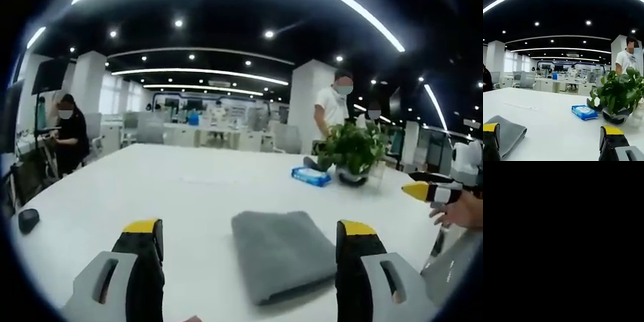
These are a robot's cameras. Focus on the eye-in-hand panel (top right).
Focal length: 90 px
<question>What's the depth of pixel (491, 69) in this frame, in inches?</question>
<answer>122.3 in</answer>
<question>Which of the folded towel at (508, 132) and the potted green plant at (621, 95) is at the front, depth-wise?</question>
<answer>The folded towel</answer>
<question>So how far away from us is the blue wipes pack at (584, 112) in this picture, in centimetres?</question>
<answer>52.0 cm</answer>
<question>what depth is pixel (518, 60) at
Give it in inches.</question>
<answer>206.1 in</answer>
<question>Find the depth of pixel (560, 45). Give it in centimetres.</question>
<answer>494.8 cm</answer>
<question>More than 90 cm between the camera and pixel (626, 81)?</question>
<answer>No</answer>
